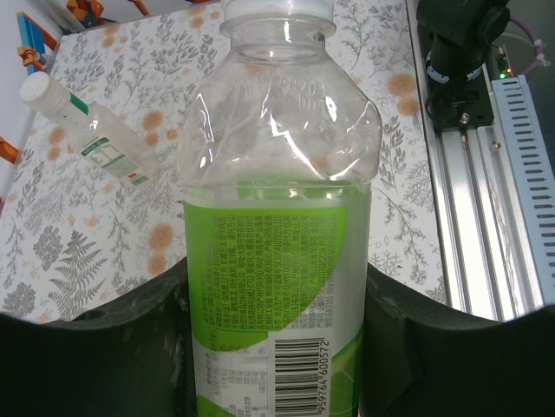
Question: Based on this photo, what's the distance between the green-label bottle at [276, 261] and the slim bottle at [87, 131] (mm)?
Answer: 420 mm

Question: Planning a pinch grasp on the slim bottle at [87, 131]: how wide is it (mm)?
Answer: 68 mm

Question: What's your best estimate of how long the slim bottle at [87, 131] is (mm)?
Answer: 194 mm

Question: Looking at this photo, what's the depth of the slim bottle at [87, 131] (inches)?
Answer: 16.3 in

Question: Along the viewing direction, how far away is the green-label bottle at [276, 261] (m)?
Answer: 0.080 m

